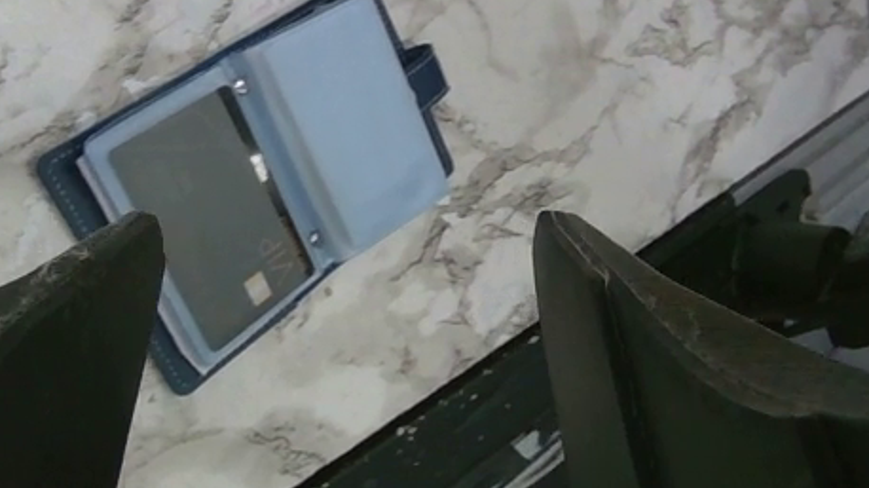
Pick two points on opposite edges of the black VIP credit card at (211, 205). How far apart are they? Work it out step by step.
True span ≈ 8.3 cm
Edge pixels: (167, 120), (266, 310)
Span in the image = √((266 - 167)² + (310 - 120)²) = 214 px
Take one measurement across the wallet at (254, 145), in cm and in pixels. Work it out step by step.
True span ≈ 10.2 cm
Edge pixels: (201, 61), (333, 269)
Span in the image = √((333 - 201)² + (269 - 61)²) = 246 px
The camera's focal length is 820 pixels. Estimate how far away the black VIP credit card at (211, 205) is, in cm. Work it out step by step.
Depth = focal length × true span / span in the image = 820 × 8.3 / 214 = 31.8 cm
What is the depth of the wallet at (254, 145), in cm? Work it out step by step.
Depth = focal length × true span / span in the image = 820 × 10.2 / 246 = 34.0 cm
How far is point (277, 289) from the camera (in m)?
0.321
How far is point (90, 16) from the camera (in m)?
0.285
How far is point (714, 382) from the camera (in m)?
0.073
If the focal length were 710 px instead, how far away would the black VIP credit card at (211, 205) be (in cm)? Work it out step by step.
Depth = focal length × true span / span in the image = 710 × 8.3 / 214 = 27.5 cm
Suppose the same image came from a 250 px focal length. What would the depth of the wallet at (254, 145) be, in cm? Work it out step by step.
Depth = focal length × true span / span in the image = 250 × 10.2 / 246 = 10.4 cm
